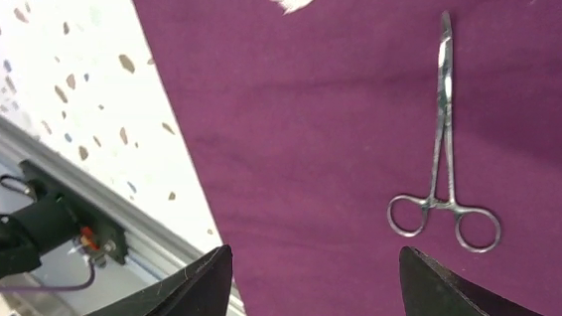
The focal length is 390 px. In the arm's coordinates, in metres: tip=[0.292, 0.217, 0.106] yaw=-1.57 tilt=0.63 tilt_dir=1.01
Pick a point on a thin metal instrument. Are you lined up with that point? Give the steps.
Thin metal instrument: at (426, 203)
Spot straight below the gripper: (405, 164)
Offset right in the picture ≈ 0.015 m
Offset up in the picture ≈ -0.021 m
Picture right, in the arm's axes = (cos(yaw), sin(yaw)) = (cos(-1.57), sin(-1.57)) = (0.001, -1.000)
Picture up, in the arm's axes = (-sin(yaw), cos(yaw)) = (1.000, 0.001)
Move = offset right × picture right + offset up × picture up = 0.015 × (0.001, -1.000) + (-0.021) × (1.000, 0.001) = (-0.021, -0.015) m
Target = tip + move = (0.292, 0.217) + (-0.021, -0.015) = (0.271, 0.202) m
Length of the move = √((-0.021)² + (-0.015)²) = 0.026 m
Lined up (within 0.02 m)? 0.026 ≥ 0.02, so no
